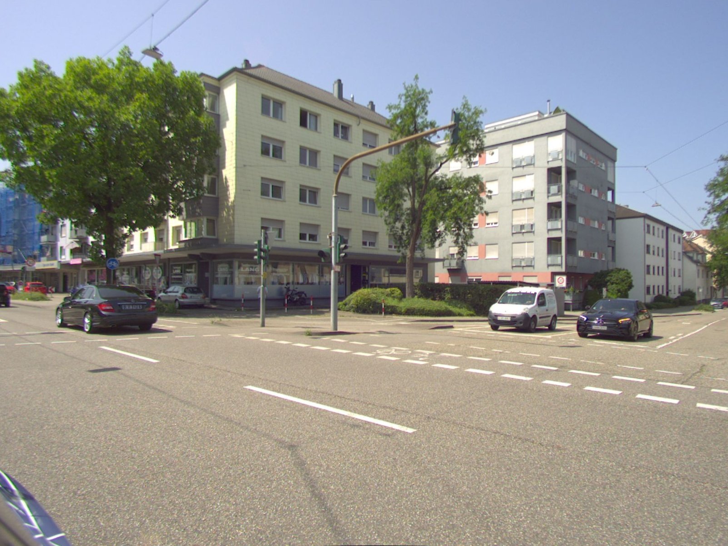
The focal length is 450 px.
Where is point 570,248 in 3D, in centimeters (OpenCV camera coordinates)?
(2265, -259, 4909)

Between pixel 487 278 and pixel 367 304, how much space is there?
2957 cm

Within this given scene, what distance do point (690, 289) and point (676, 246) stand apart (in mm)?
8463

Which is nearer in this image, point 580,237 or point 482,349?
point 482,349

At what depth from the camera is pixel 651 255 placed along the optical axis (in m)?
62.5

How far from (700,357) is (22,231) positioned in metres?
82.2

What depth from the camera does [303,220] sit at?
34.3m

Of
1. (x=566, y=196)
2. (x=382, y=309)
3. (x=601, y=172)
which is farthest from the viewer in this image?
(x=601, y=172)

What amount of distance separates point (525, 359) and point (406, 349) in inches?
122

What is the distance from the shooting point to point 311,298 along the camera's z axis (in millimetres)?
34675

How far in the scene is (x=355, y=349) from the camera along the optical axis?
11968mm

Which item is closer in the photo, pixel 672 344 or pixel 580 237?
pixel 672 344

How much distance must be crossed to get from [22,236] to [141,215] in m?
61.7

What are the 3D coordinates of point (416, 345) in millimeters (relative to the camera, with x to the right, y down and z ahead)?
(1559, 2082, 13384)

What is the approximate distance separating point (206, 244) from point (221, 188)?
3.97 m

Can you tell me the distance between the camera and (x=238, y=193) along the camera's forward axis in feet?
101

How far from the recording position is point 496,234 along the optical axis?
52.2m

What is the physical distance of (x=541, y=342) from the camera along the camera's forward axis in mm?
15569

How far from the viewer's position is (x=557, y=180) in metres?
50.2

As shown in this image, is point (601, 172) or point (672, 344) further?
point (601, 172)

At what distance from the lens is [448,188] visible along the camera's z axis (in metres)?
29.0

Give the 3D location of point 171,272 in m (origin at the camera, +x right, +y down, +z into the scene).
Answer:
(-15.66, -0.01, 37.53)

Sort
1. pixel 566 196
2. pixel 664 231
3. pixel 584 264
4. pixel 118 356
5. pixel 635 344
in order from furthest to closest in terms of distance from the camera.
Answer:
1. pixel 664 231
2. pixel 584 264
3. pixel 566 196
4. pixel 635 344
5. pixel 118 356
